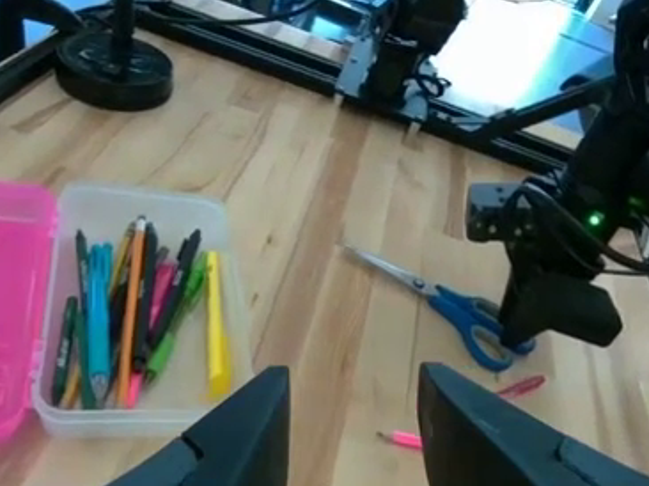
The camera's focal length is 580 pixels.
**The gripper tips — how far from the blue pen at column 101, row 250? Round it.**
Around 37 cm to the blue pen at column 101, row 250.

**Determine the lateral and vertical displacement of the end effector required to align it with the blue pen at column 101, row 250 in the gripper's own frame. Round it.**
Go 17 cm to the left and 6 cm down.

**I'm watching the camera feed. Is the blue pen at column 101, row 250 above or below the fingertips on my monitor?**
In the picture, the blue pen at column 101, row 250 is above the fingertips.

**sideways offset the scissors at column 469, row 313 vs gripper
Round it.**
14 cm to the right.

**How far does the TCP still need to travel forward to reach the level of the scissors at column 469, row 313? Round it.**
39 cm.

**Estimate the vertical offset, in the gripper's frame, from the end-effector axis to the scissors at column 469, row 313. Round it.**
Shift 14 cm down.

